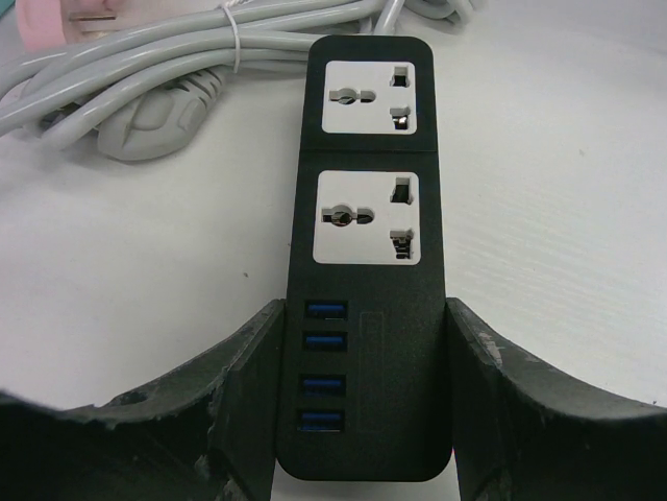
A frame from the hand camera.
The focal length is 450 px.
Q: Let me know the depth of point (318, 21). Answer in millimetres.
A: 199 millimetres.
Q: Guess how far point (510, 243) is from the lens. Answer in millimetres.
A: 182 millimetres.
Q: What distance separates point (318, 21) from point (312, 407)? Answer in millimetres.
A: 162 millimetres.
